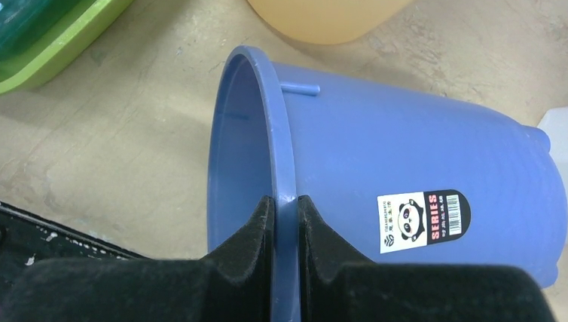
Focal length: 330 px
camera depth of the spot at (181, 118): 38 centimeters
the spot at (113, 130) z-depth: 36 centimeters
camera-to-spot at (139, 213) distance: 37 centimeters
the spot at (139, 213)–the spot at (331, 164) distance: 28 centimeters
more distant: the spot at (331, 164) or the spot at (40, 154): the spot at (40, 154)
